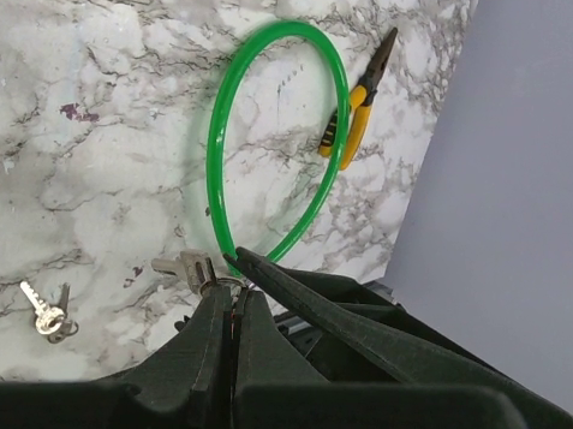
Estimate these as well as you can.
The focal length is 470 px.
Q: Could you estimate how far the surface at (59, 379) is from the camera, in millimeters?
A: around 333 millimeters
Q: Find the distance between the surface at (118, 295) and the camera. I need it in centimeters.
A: around 35.0 centimeters
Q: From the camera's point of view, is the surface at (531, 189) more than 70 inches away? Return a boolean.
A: false
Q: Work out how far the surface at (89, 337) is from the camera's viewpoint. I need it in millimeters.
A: around 341 millimeters
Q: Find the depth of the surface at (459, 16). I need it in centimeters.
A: around 66.4 centimeters
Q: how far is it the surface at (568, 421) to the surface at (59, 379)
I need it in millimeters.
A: around 321 millimeters
